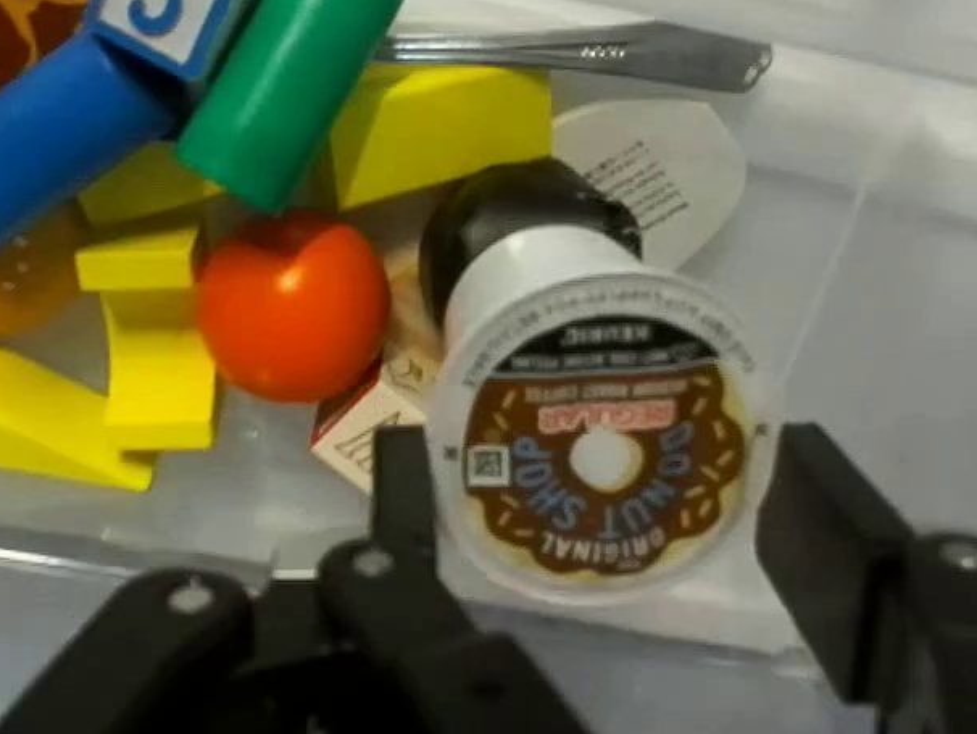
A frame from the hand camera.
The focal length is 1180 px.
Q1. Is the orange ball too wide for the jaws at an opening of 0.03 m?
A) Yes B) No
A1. A

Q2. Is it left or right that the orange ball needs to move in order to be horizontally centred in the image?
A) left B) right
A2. B

